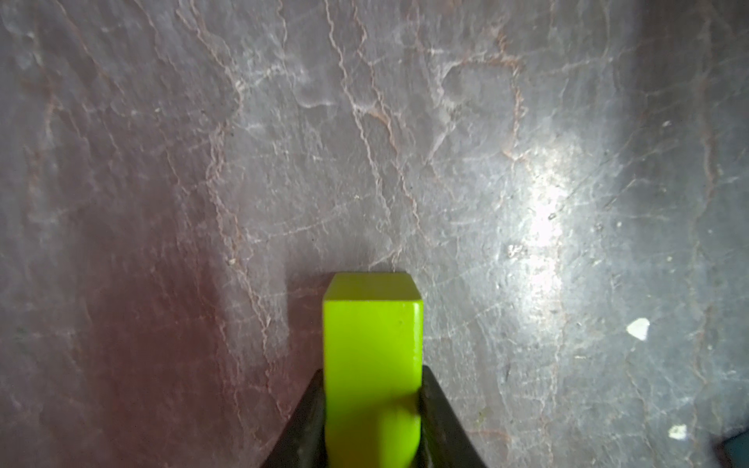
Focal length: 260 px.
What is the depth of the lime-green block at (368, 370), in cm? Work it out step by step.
Physical span ≈ 2.9 cm
Edges: (323, 370), (421, 370)
Span in the image = 421 - 323 = 98 px
Distance from the camera = focal length × physical span / span in the image = 260 × 2.9 / 98 = 7.7 cm
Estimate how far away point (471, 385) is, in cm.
11.0
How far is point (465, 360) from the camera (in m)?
0.11
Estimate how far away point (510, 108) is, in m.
0.10
